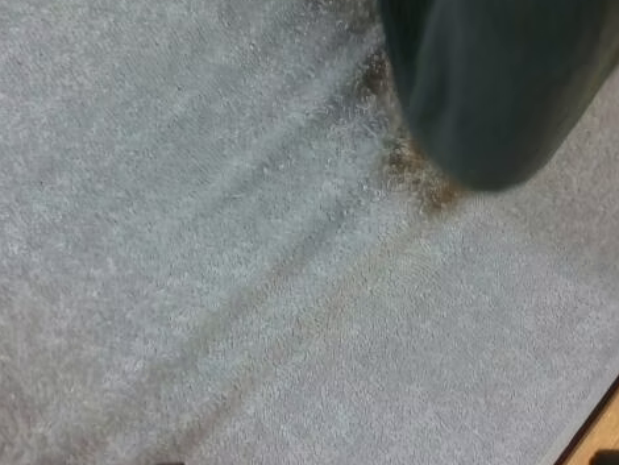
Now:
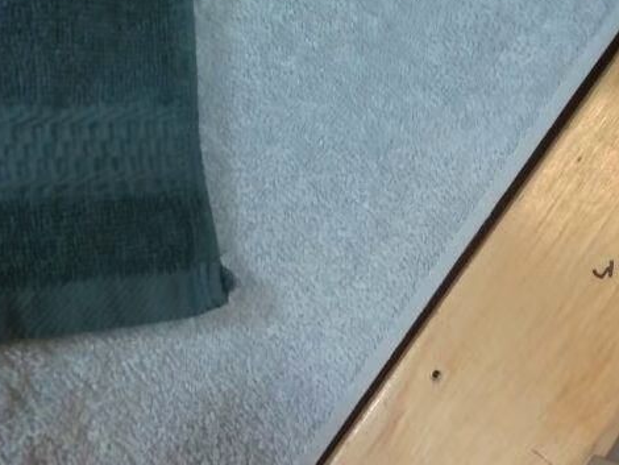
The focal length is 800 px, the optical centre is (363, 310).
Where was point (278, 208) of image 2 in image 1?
[413, 432]
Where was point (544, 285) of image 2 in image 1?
out of view
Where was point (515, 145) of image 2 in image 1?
[589, 393]
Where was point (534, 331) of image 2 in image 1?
out of view
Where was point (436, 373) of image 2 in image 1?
out of view
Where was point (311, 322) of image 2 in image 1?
out of view
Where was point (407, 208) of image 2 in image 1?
[507, 437]
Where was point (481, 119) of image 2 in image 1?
[563, 372]
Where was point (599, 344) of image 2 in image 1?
out of view
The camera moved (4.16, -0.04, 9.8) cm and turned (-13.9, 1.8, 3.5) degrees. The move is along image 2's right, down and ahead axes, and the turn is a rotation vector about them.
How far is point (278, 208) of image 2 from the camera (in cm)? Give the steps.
Same point in image 1: (413, 432)
Lens distortion: small
Without the rotation = (413, 432) rotated by (13.9, -1.8, -3.5) degrees = (389, 234)
Disparity in x = 389 − 278 = 111 px
Pixels from centre = 389 − 363 = 26 px
Depth = (focal length × move right − pixels from centre × move ahead) ÷ disparity = (800 × 4.16 − 26 × 9.8) ÷ 111 = (3328 − 254.8) ÷ 111 = 3073.2 ÷ 111 = 27.7 cm
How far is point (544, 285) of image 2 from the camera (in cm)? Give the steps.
Same point in image 1: out of view, so can't triangulate
Depth ≈ 32.4 cm
